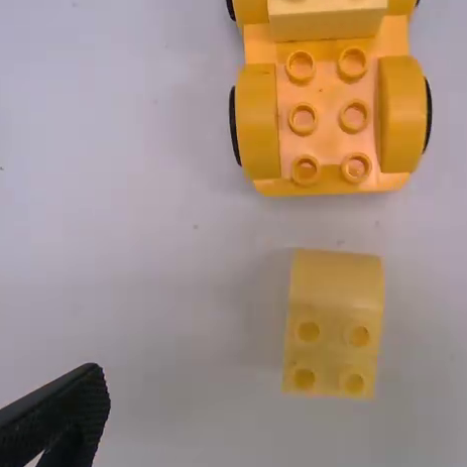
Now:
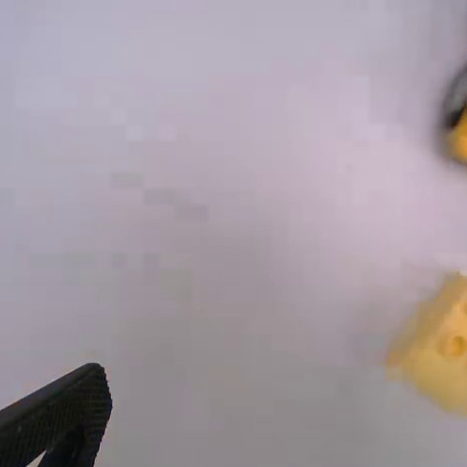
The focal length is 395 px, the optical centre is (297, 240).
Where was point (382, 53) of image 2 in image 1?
[154, 103]
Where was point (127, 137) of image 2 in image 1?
out of view
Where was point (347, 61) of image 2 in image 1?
[121, 126]
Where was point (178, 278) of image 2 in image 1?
hidden
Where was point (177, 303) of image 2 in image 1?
hidden
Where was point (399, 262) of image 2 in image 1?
[259, 313]
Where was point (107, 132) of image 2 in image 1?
out of view
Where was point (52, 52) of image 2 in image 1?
out of view
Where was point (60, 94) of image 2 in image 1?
out of view
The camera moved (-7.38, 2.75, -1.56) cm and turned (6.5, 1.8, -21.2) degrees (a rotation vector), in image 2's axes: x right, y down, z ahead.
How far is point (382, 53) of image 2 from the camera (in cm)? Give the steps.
Match in image 1: (154, 103)
Lens distortion: small
Without the rotation = (154, 103) rotated by (-6.5, -1.8, 21.2) degrees = (196, 107)
Parallax in x = 196 − 382 = -186 px
Pixels from centre = 196 − 297 = -101 px
Depth = (focal length × move right − pixels from centre × move ahead) ÷ parallax = (395 × (-7.38) − (-101) × (-1.56)) ÷ (-186) = (-2915.1 − 157.56) ÷ (-186) = -3072.66 ÷ (-186) = 16.5 cm
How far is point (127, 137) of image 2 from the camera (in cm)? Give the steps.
Match in image 1: out of view, so can't triangulate
Estimated depth ≈ 16.3 cm
